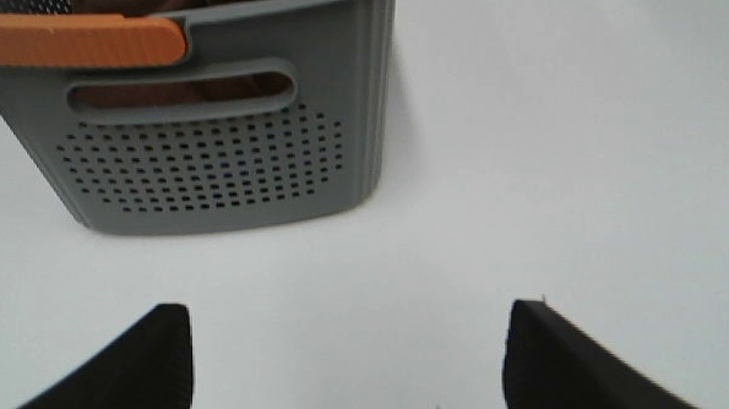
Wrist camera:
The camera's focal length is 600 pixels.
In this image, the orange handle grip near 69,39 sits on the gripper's left.
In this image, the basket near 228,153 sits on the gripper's left.
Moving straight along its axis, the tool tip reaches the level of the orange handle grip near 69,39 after 19.0 cm.
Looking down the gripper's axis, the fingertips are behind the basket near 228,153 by 25.1 cm.
